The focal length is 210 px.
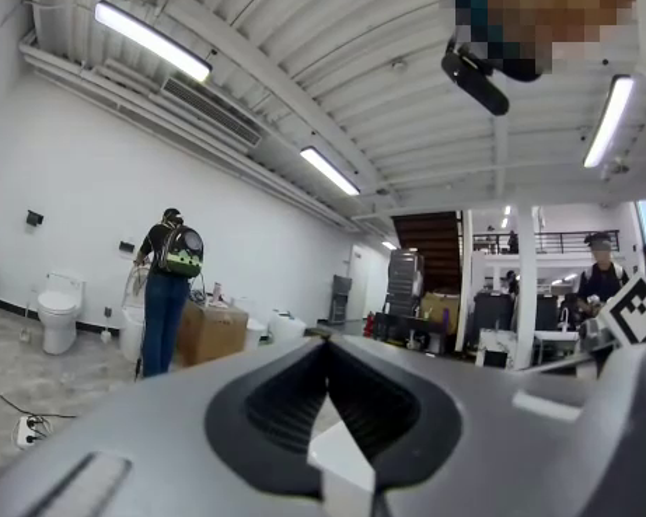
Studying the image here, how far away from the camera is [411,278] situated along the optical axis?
3.413 metres

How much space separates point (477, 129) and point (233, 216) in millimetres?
3239

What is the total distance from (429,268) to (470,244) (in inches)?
50.61

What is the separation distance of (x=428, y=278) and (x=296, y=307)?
2881 mm

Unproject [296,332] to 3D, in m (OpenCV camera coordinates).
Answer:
(-0.409, 1.159, 3.189)

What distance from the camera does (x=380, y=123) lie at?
1934mm

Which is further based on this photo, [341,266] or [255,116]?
[341,266]

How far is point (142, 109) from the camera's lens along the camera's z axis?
1465 millimetres

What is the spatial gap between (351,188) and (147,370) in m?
2.971

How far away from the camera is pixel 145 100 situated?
1393 millimetres

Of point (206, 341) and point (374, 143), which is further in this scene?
point (374, 143)

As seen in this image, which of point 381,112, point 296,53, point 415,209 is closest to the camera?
point 296,53

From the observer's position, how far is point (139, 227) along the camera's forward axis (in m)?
1.932

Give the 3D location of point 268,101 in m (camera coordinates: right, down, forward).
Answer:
(-0.580, -1.636, 1.804)

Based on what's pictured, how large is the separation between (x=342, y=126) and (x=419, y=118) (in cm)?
84.4

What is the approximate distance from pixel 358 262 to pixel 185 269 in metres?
4.408

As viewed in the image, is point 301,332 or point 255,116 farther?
point 301,332

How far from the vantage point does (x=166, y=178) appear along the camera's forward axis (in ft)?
6.885

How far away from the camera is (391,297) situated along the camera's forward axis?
352.6 cm

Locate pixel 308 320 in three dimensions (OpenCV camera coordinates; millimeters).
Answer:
(-279, 1244, 4166)

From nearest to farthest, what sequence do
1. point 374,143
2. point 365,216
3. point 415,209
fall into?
point 374,143, point 415,209, point 365,216

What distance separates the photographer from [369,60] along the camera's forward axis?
123.1cm

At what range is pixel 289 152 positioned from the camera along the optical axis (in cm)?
270.2
